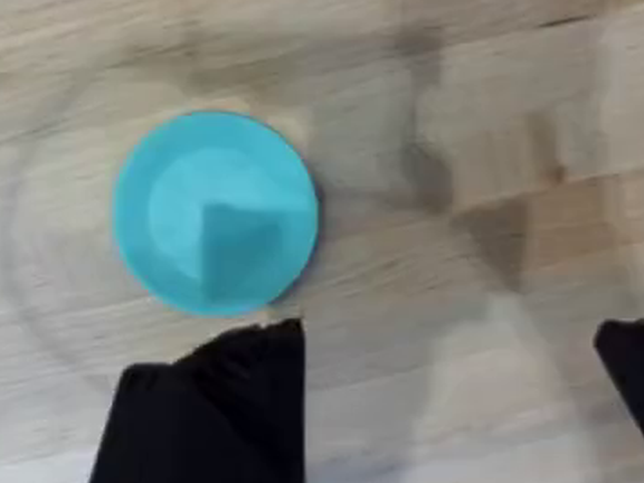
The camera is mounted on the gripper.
Could you tell me whether the plate at pixel 216,210 would fit into a gap 60 millimetres wide?
(A) Yes
(B) No
(B) No
